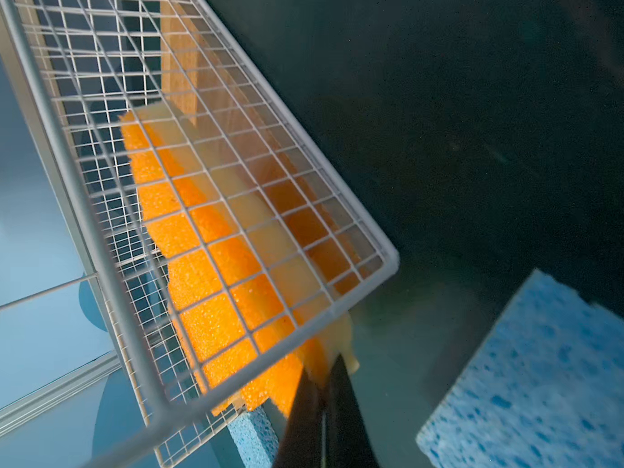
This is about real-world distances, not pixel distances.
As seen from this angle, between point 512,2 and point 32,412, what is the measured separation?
3.045 ft

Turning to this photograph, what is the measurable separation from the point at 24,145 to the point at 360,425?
0.444 meters

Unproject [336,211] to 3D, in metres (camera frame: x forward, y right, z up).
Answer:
(0.114, 0.009, 0.009)

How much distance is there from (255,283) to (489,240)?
0.069 metres

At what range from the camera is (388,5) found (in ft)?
0.275

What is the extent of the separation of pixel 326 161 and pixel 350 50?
3.8 centimetres

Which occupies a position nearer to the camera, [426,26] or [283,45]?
[426,26]

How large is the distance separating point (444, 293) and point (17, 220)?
20.05 inches

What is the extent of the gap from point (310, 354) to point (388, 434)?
0.298 feet

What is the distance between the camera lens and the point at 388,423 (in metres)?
0.150

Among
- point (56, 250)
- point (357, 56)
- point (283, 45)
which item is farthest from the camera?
point (56, 250)

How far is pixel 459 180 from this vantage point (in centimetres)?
8.6

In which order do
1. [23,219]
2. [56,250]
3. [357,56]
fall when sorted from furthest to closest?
[56,250]
[23,219]
[357,56]

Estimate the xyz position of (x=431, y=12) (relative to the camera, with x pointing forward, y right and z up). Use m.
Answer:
(0.076, 0.032, 0.055)

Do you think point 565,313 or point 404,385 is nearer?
point 565,313

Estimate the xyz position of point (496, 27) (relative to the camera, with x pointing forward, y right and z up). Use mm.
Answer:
(67, 43, 45)

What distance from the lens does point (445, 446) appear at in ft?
0.349

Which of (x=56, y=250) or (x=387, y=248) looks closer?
(x=387, y=248)

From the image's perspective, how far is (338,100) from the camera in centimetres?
10.9

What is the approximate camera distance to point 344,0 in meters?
0.094

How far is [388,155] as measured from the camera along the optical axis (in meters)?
0.101

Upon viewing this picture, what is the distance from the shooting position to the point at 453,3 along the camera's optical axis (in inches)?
2.81

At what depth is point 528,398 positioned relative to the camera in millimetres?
77
